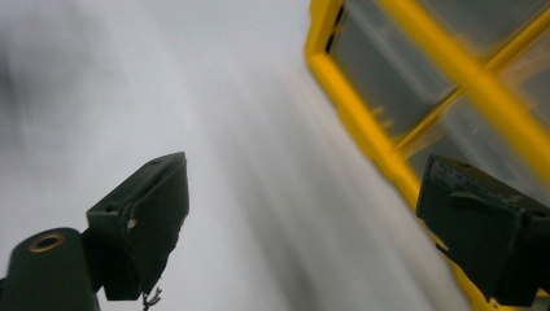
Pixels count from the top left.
### How far is the spot at pixel (238, 180) to the spot at pixel (114, 91) in cm? Roughly is fine. Return JSON.
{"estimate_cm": 14}

### Quick one: depth of the spot at pixel (245, 132) in cm? Roughly is fine. Return JSON.
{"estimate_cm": 26}

### How far is the organizer at (415, 130) from me, looking through this camera in cm? Roughly is fine. Return JSON.
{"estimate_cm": 21}

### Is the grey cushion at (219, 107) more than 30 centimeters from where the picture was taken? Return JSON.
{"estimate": null}

